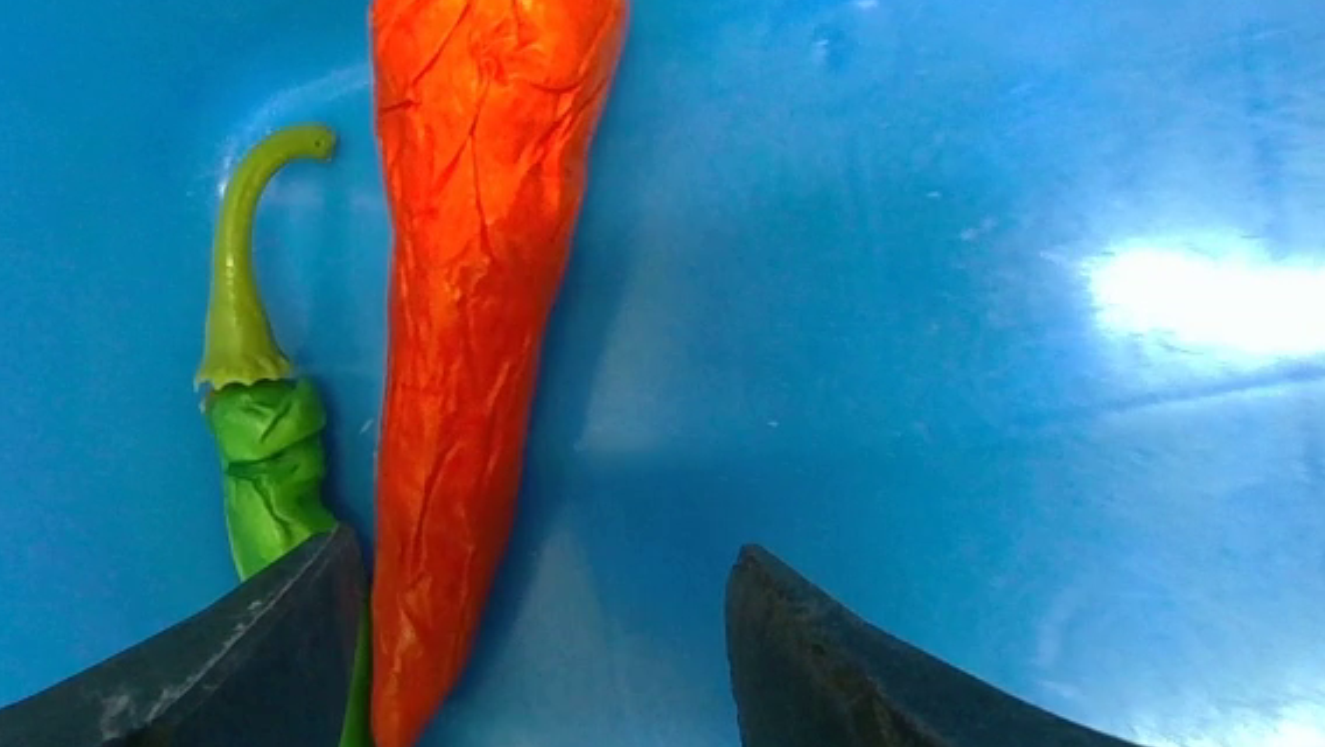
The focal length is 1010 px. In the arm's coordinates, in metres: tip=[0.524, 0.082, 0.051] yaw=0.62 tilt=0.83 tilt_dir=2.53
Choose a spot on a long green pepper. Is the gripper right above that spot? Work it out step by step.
Long green pepper: pixel (262, 405)
Where the gripper would land: (607, 529)
Gap right in the image ≈ -0.060 m
Gap up in the image ≈ 0.022 m
Image right, in the arm's axes = (cos(yaw), sin(yaw)) = (cos(0.62), sin(0.62)) = (0.814, 0.581)
Image up, in the arm's axes = (-sin(yaw), cos(yaw)) = (-0.581, 0.814)
Move = gap right × image right + gap up × image up = -0.060 × (0.814, 0.581) + 0.022 × (-0.581, 0.814) = (-0.062, -0.017) m
Target = tip + move = (0.524, 0.082) + (-0.062, -0.017) = (0.462, 0.065) m
Distance to move = √((-0.062)² + (-0.017)²) = 0.064 m
Lined up (within 0.02 m)? 0.064 ≥ 0.02, so no
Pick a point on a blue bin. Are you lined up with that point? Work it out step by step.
Blue bin: pixel (1060, 316)
Where the gripper would land: (607, 529)
Gap right in the image ≈ 0.072 m
Gap up in the image ≈ 0.037 m
Image right, in the arm's axes = (cos(yaw), sin(yaw)) = (cos(0.62), sin(0.62)) = (0.814, 0.581)
Image up, in the arm's axes = (-sin(yaw), cos(yaw)) = (-0.581, 0.814)
Move = gap right × image right + gap up × image up = 0.072 × (0.814, 0.581) + 0.037 × (-0.581, 0.814) = (0.037, 0.072) m
Target = tip + move = (0.524, 0.082) + (0.037, 0.072) = (0.561, 0.154) m
Distance to move = √(0.037² + 0.072²) = 0.081 m
Lined up (within 0.02 m)? 0.081 ≥ 0.02, so no
